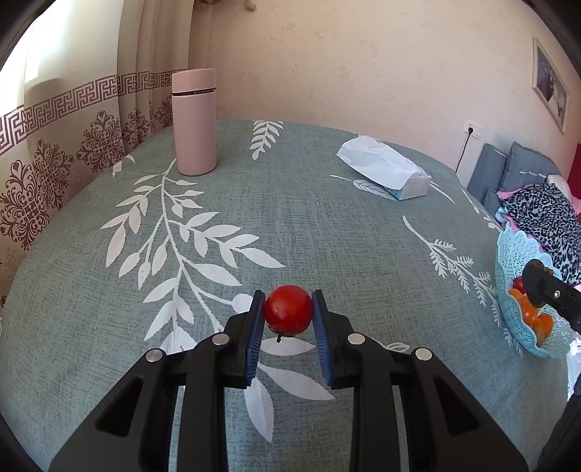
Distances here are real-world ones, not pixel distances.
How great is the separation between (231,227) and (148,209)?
10.8 cm

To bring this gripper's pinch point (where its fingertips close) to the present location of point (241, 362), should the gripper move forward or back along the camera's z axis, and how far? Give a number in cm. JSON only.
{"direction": "back", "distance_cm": 6.4}

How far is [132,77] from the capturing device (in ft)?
0.974

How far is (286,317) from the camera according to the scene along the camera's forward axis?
0.104 m

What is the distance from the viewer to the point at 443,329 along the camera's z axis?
0.534ft

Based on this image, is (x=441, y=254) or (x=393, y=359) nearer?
(x=393, y=359)

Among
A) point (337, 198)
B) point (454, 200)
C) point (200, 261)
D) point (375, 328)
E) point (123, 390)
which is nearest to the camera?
point (123, 390)

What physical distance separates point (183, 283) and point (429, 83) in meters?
1.332

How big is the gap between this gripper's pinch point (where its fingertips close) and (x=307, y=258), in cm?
8.6

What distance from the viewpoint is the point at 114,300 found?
0.143m

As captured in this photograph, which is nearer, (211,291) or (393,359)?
(393,359)

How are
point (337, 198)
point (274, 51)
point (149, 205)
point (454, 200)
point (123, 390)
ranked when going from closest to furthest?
point (123, 390) → point (149, 205) → point (337, 198) → point (454, 200) → point (274, 51)

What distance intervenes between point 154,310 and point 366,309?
17.5 cm

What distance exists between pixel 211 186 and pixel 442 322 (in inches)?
12.27

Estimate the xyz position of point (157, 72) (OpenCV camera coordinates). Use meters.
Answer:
(-0.382, -0.490, 0.433)

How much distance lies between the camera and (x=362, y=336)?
0.076 meters

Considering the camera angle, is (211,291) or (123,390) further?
(211,291)

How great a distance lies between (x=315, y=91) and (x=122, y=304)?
3.442 ft

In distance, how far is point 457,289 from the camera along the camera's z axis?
19.9 centimetres

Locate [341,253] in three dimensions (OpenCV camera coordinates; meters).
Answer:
(0.054, 0.014, 0.222)

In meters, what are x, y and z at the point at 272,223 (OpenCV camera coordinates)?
(-0.016, -0.017, 0.240)

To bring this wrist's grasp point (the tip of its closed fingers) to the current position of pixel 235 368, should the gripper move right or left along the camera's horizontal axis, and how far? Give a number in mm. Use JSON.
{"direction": "left", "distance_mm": 17}

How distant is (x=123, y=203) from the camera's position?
0.735 feet

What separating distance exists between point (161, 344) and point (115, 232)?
140 mm

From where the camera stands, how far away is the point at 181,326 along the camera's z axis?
0.474 feet

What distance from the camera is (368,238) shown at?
0.801ft

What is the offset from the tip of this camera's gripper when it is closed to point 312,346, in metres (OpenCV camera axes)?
(0.018, 0.043, 0.018)
